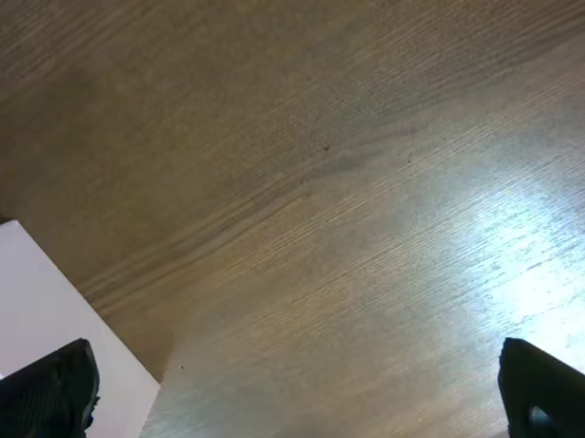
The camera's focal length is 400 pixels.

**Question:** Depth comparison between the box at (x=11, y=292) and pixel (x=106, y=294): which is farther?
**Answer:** pixel (x=106, y=294)

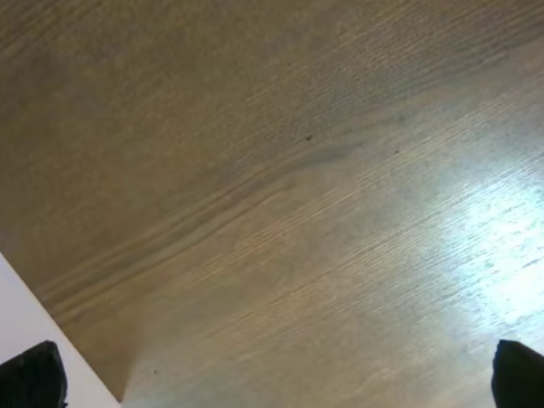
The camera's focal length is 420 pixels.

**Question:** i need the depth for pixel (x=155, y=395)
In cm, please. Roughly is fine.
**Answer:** 35

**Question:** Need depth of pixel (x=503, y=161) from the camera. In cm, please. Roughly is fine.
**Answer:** 31

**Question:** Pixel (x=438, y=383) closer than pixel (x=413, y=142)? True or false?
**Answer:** False.

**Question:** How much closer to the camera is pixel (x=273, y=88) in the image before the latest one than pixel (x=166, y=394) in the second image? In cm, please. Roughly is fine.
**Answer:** 6

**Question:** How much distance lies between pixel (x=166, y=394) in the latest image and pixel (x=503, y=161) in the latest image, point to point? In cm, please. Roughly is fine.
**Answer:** 32

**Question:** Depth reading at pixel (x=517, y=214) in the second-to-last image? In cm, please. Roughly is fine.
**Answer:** 32

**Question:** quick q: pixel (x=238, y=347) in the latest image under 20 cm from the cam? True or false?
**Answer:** False.

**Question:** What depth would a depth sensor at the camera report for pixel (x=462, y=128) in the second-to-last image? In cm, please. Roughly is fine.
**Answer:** 30

